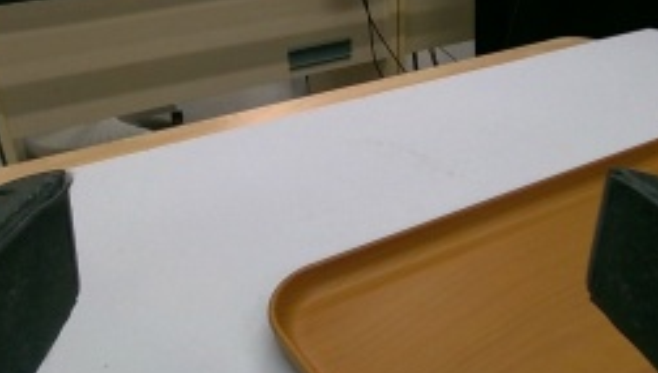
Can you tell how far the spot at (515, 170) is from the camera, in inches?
Depth: 14.6 inches.

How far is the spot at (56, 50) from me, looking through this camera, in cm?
Looks like 125.5 centimetres.

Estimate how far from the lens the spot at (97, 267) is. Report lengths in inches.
It's about 11.5 inches away.

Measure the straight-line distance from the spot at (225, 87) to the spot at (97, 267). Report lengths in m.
Straight line: 1.272 metres.

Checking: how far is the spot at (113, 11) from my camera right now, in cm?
The camera is 128.2 centimetres from the spot at (113, 11).

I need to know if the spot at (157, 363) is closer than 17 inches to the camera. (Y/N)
Y

